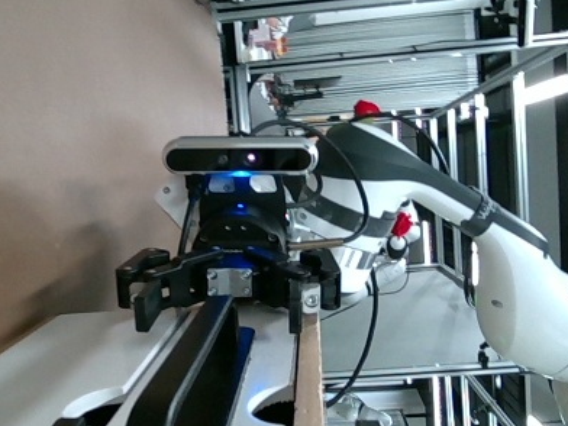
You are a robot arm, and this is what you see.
- How far into the scene is pixel 187,49, counting from the camera?
- 1049 mm.
- Measure how far pixel 322,200 and pixel 187,49 are from each other.
- 638 mm.
- If you measured straight from pixel 213,422 to pixel 129,144 with a ruler, what would you get?
- 502 mm.
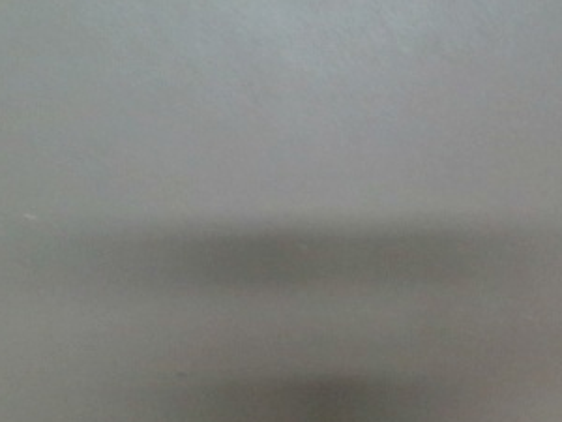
- How far into the scene is pixel 461,396, counting from the camera?
- 377 mm.
- Measure how far pixel 461,396 and pixel 506,286 are from each other.
- 65 mm.
- If you measured straight from pixel 310,165 to pixel 45,284 with a ruler, what would you get?
- 146 mm.
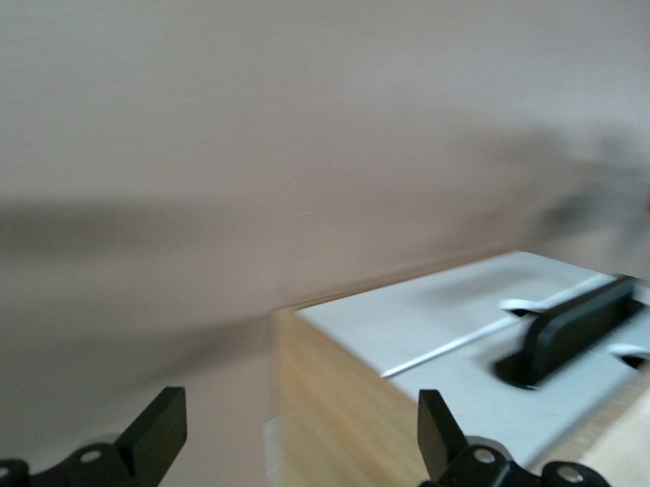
- How far into the scene is pixel 380,221, counting from the camera?
- 352 mm.
- Measure how far the handle at 575,329 and pixel 404,392 are from each other.
- 117 mm.
- If you measured straight from pixel 612,117 to pixel 87,462 with a ruler, what would you get?
- 710 mm.
